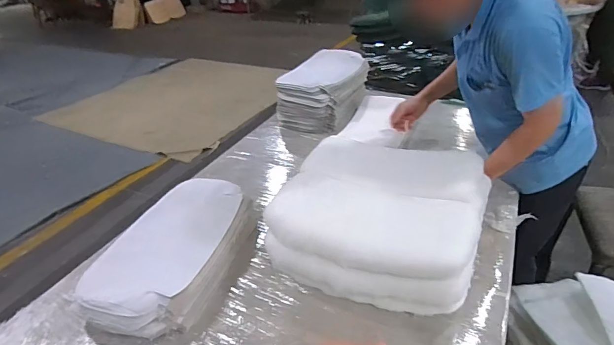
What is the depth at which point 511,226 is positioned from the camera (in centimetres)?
104.5

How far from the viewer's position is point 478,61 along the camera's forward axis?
39.46 inches

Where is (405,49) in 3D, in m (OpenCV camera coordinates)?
(0.659, -0.821, 2.627)

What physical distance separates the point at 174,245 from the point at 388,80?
2.17 m

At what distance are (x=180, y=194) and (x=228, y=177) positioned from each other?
0.31 meters

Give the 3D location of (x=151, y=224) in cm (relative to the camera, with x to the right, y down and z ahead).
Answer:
(-41.4, 13.7, 104.7)

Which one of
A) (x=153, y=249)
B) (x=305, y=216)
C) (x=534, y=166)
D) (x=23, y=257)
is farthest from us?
(x=23, y=257)

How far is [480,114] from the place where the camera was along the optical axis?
1124mm

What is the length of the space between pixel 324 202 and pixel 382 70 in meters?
2.06

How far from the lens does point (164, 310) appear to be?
81.5cm

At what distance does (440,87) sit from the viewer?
1358 mm

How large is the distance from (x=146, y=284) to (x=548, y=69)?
1057 millimetres

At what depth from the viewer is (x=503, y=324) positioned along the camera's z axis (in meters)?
0.83

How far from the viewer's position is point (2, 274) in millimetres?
2095

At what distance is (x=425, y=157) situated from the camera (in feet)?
3.37

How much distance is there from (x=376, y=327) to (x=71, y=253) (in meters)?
1.92

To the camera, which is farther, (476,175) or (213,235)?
(213,235)

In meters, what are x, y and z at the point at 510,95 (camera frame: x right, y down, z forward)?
(0.518, -0.195, 1.000)

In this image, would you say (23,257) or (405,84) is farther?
(405,84)

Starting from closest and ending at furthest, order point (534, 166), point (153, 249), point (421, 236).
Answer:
point (421, 236)
point (153, 249)
point (534, 166)

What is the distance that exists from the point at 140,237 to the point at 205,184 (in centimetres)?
22.3

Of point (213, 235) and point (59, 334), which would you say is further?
point (213, 235)

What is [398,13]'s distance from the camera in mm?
1072
